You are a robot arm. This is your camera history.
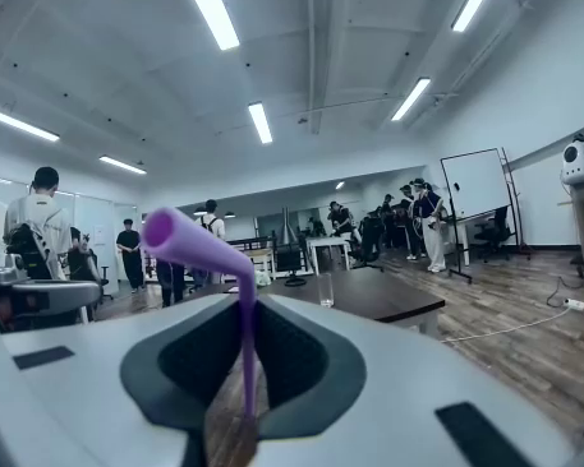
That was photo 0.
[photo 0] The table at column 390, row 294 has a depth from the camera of 2.9 feet.
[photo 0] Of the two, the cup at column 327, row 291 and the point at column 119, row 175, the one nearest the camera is the cup at column 327, row 291.
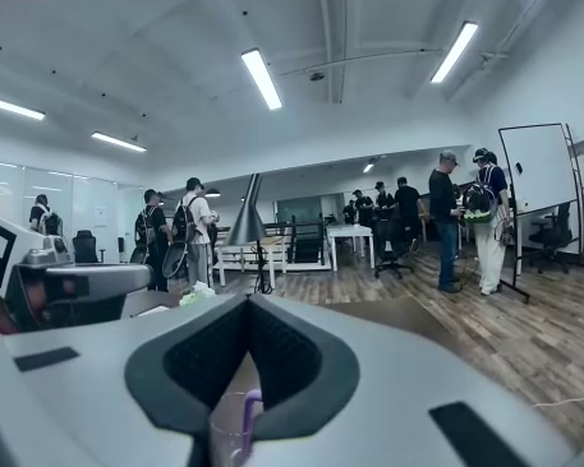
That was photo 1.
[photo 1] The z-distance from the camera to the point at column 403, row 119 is 10.9 feet.
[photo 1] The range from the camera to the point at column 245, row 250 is 12.7 feet.
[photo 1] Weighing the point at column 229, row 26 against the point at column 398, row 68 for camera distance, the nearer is the point at column 229, row 26.
